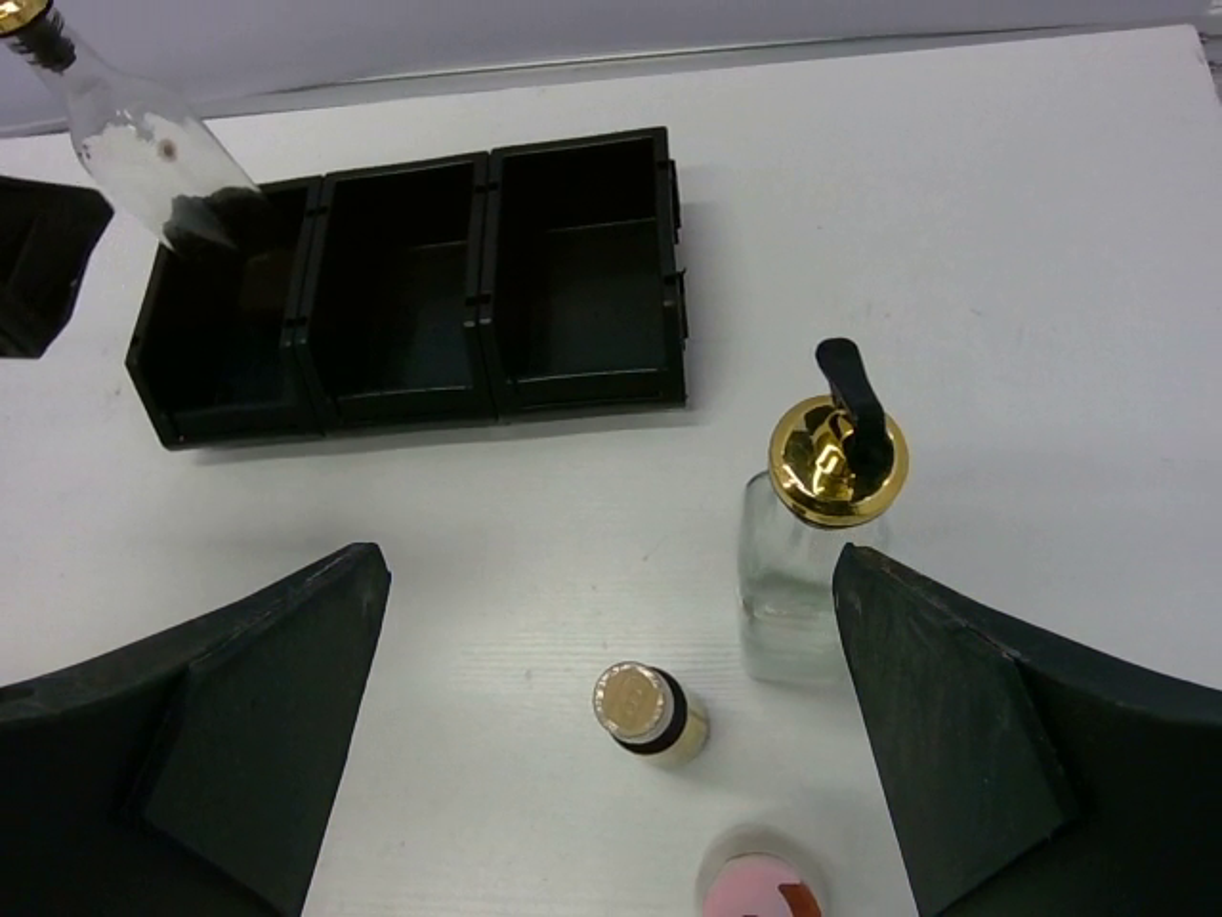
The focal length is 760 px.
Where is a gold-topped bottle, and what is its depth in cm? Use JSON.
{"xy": [825, 491], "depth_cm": 18.9}
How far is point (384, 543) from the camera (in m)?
0.490
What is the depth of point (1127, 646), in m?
0.393
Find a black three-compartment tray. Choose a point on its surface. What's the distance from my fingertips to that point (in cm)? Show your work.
Where the fingertips would meet: at (604, 560), depth ≈ 14.9 cm
Black three-compartment tray: at (503, 285), depth ≈ 47.7 cm
Ahead = object depth - fingertip depth = 47.7 - 14.9 = 32.8 cm
Right of the fingertips ≈ -6.4 cm
Down from the fingertips ≈ -12.8 cm
Total distance = √(ahead² + right² + down²) = √(32.8² + (-6.4)² + (-12.8)²) = 35.8 cm
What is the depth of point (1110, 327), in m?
0.464
